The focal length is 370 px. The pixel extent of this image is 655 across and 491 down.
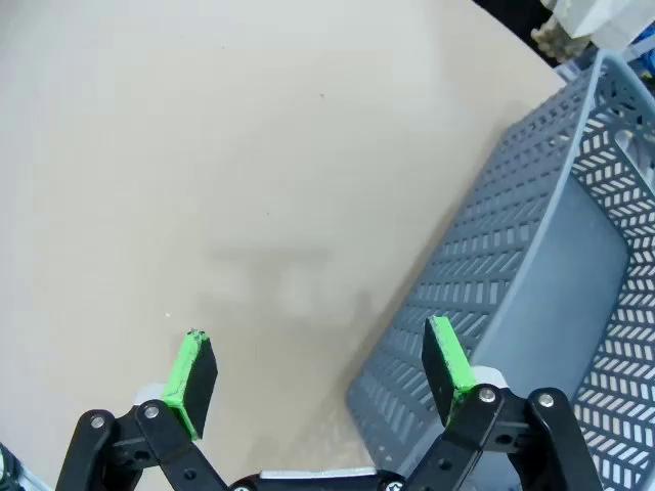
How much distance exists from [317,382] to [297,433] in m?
0.041

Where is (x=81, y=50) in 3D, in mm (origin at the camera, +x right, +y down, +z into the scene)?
(-206, -170, 230)

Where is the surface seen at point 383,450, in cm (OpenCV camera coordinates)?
(2.6, 9.1, 15.3)

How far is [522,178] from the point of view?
0.194m

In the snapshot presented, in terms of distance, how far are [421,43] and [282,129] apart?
14.9 cm

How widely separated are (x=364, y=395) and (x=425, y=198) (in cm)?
14.6

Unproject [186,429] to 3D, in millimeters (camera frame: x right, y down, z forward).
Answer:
(-42, 53, 98)

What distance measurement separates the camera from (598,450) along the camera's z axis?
0.215 m

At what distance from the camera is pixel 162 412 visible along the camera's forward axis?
0.087 m

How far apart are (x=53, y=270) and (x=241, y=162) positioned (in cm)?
16.0

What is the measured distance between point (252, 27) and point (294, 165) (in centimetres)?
12.5

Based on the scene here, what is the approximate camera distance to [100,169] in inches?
9.03

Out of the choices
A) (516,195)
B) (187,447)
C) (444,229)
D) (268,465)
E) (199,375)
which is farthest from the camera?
(444,229)

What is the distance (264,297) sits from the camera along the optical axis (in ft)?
0.800

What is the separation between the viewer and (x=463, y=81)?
0.932 feet

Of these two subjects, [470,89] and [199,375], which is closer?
[199,375]

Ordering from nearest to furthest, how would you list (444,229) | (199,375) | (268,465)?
(199,375), (268,465), (444,229)

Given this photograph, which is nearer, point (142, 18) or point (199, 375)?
point (199, 375)

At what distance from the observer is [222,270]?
0.240 meters

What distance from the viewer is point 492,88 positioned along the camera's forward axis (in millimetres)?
290

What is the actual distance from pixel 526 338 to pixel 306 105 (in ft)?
0.834

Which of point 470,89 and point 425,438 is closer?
point 425,438

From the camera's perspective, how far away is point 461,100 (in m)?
0.282
